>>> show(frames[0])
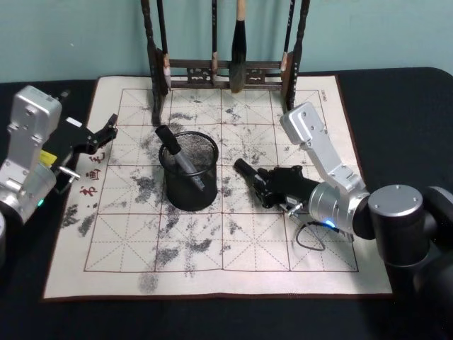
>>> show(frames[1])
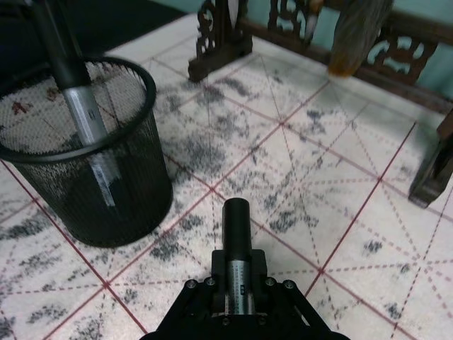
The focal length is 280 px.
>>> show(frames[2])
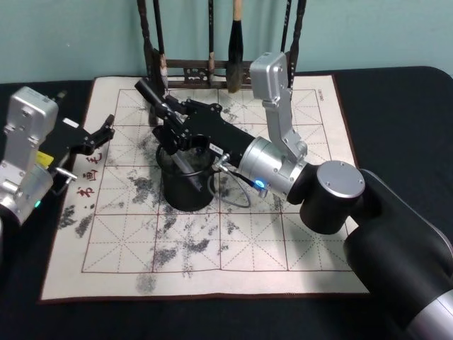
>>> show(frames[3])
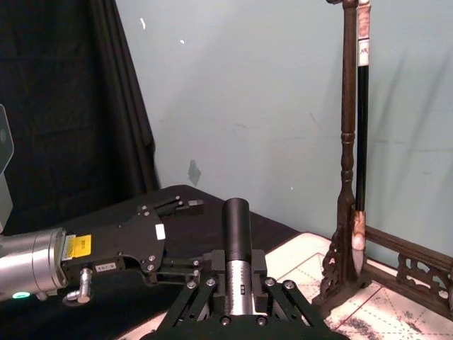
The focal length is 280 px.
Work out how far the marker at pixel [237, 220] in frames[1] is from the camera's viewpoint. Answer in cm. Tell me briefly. The camera is 16.0 centimeters from the marker at pixel [237, 220] in frames[1].
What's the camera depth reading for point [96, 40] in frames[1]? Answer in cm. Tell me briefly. That's 38.2 centimeters.
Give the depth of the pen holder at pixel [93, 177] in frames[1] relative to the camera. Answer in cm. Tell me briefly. It's roughly 14.0 centimeters from the lens.
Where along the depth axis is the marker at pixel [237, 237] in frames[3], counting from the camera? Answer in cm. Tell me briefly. Roughly 16.2 centimeters from the viewpoint.
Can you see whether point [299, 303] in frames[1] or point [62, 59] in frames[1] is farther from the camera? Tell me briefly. Looks like point [62, 59] in frames[1].
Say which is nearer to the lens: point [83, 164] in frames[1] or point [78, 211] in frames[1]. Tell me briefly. Should be point [83, 164] in frames[1].
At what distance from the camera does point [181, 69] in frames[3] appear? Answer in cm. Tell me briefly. The depth is 67.4 centimeters.
